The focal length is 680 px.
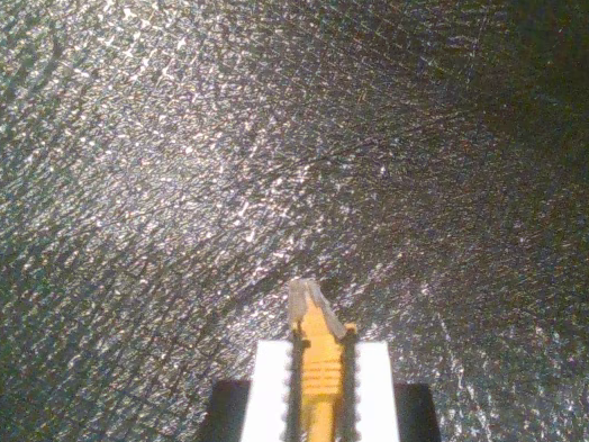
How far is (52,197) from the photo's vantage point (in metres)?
0.301

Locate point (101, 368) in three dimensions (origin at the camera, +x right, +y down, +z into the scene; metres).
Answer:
(-0.081, 0.062, 0.295)

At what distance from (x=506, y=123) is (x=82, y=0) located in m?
0.214

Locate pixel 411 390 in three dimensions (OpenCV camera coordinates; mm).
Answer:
(37, 53, 215)

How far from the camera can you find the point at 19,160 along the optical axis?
301 millimetres

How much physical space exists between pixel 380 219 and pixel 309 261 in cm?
4.1

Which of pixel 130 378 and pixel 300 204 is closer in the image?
pixel 130 378

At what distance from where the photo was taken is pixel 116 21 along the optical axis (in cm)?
31.8

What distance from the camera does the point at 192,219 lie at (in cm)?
31.2

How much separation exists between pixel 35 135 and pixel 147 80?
0.054 meters

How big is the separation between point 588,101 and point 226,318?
224 mm

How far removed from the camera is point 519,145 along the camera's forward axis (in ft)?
1.147

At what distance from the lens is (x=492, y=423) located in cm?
32.5

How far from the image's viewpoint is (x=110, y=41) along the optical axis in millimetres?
316

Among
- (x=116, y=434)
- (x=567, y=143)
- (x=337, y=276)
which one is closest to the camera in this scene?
(x=116, y=434)

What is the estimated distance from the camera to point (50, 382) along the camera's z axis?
11.44 inches
